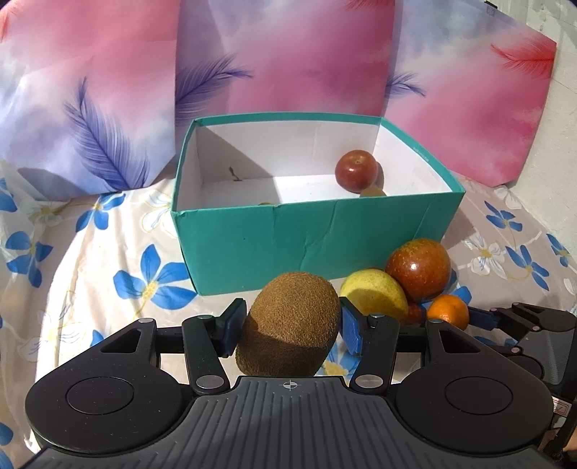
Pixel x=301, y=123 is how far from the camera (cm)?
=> ~36.6 cm
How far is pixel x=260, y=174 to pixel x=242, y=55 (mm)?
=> ~202 mm
